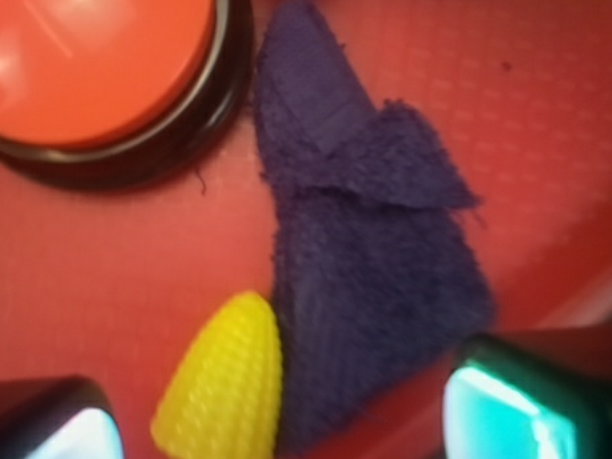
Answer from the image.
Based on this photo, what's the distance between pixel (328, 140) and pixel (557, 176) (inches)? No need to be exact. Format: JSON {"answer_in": 3}
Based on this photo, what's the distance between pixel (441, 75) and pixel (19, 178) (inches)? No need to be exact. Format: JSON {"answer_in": 5}
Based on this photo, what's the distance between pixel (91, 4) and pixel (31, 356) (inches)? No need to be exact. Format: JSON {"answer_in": 4}
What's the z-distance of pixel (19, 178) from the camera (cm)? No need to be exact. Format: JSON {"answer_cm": 12}
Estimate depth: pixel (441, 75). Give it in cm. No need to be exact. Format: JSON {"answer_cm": 14}
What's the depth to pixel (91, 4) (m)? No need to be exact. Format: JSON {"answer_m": 0.09}
